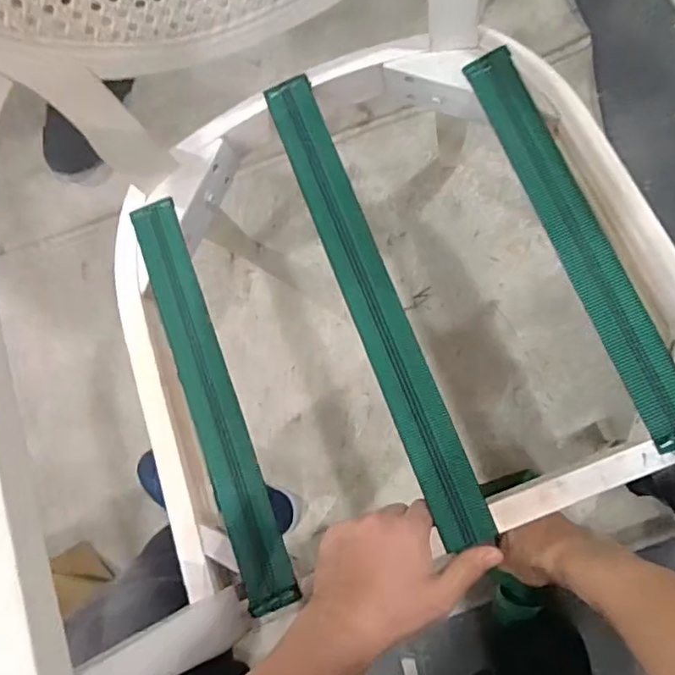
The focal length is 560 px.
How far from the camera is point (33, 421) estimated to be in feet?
3.395

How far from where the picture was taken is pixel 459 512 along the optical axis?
466mm

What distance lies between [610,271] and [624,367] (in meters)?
0.085

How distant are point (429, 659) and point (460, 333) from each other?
51.1 centimetres

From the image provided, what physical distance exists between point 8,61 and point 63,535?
804 mm

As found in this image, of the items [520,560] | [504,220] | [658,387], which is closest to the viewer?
[658,387]

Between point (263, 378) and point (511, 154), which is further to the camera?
point (263, 378)

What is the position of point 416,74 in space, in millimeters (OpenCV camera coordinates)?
(78, -258, 551)

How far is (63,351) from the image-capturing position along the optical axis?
105.6 cm

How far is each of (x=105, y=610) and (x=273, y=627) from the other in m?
0.139

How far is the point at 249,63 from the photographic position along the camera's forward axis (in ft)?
3.454

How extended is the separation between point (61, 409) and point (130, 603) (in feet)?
2.126

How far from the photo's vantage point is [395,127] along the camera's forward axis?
3.223 ft

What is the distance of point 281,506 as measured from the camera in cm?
89.9

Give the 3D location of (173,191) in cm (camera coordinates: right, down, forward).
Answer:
(-16.5, -14.7, 58.0)

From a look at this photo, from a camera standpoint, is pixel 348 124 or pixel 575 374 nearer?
pixel 575 374

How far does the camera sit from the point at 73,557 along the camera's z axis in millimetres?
908

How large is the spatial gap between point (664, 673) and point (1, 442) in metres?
0.441

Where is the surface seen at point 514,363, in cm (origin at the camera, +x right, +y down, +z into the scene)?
(28.8, 4.3, 89.3)

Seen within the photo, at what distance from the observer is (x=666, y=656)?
345 mm

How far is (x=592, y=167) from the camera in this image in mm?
508

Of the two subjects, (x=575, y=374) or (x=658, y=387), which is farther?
(x=575, y=374)

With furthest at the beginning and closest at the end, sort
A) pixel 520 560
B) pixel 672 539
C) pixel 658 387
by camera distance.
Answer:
pixel 672 539, pixel 520 560, pixel 658 387
